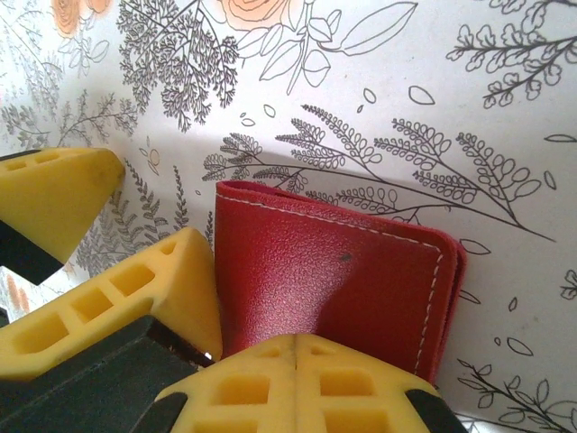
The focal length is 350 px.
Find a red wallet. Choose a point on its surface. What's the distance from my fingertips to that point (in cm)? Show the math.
Where the fingertips would meet: at (295, 350), depth ≈ 9.3 cm
Red wallet: at (370, 283), depth ≈ 8.4 cm
Ahead = object depth - fingertip depth = 8.4 - 9.3 = -0.9 cm
Right of the fingertips ≈ 1.8 cm
Down from the fingertips ≈ -2.0 cm
Distance = sqrt(ahead^2 + right^2 + down^2) = sqrt((-0.9)^2 + 1.8^2 + (-2.0)^2) = 2.8 cm
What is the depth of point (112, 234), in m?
0.199
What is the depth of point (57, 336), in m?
0.083
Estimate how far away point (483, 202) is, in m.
0.077
